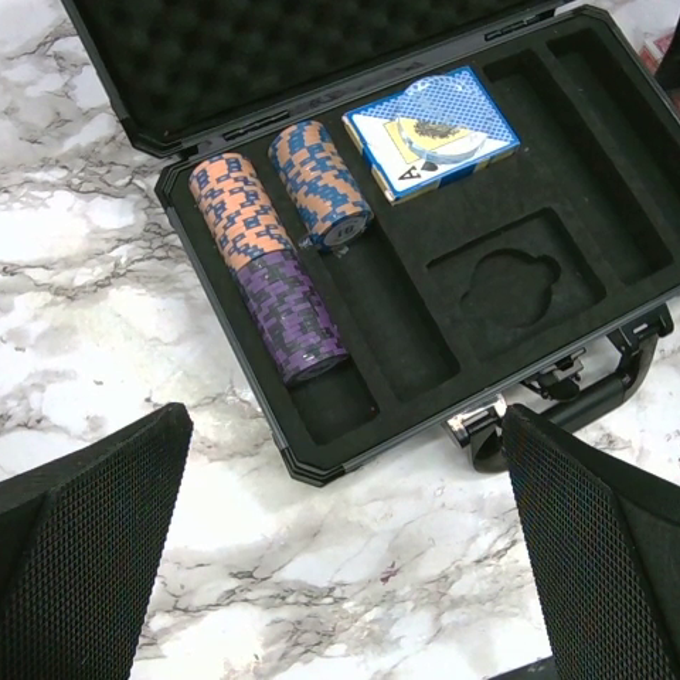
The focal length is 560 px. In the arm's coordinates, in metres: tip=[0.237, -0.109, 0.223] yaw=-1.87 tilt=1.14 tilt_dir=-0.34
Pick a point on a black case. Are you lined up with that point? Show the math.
Black case: pixel (473, 291)
Spot straight below the gripper: (329, 456)
Offset right in the picture ≈ 0.086 m
Offset up in the picture ≈ 0.101 m
Picture right, in the arm's axes = (cos(yaw), sin(yaw)) = (cos(-1.87), sin(-1.87)) = (-0.295, -0.956)
Picture up, in the arm's axes = (-sin(yaw), cos(yaw)) = (0.956, -0.295)
Move = offset right · picture right + offset up · picture up = 0.086 · (-0.295, -0.956) + 0.101 · (0.956, -0.295) = (0.071, -0.112) m
New position = tip + move = (0.237, -0.109) + (0.071, -0.112) = (0.308, -0.221) m
Distance to move = √(0.071² + (-0.112)²) = 0.133 m
Lined up (within 0.02 m)? 0.133 ≥ 0.02, so no
